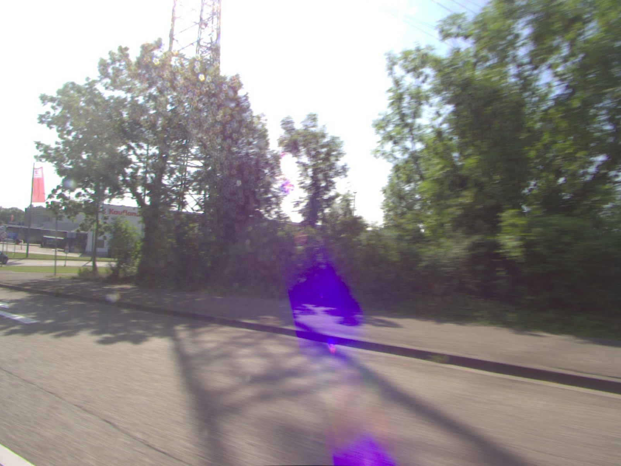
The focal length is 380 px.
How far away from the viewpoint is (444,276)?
313 inches

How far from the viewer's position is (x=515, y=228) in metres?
6.93

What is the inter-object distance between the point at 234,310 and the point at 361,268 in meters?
3.00

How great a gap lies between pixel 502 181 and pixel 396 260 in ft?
9.22

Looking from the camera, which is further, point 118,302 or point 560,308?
point 118,302

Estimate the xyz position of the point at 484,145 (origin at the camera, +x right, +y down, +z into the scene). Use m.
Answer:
(4.44, -2.13, 9.85)

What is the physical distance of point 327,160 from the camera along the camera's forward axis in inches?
440

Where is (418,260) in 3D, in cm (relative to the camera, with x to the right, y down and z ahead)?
(228, 55, 806)

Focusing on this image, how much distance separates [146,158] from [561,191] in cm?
1486

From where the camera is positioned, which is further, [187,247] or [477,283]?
[187,247]

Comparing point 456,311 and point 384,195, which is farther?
point 384,195

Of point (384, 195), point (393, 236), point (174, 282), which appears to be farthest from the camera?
point (384, 195)

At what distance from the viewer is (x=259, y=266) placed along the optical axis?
10677mm

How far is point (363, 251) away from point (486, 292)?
3.43 m

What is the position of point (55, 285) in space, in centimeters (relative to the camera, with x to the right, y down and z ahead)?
(-918, 181, 1354)

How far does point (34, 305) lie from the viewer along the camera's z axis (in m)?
9.44

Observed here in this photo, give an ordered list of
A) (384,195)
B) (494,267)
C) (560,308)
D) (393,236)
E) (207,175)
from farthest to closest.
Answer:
(384,195) > (207,175) > (393,236) > (494,267) > (560,308)

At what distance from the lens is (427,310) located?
7.51 metres

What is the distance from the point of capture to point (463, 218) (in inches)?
318

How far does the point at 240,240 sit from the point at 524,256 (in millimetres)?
7665

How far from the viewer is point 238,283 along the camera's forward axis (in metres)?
11.0

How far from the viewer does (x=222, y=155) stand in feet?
40.6

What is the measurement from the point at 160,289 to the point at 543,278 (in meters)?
10.5
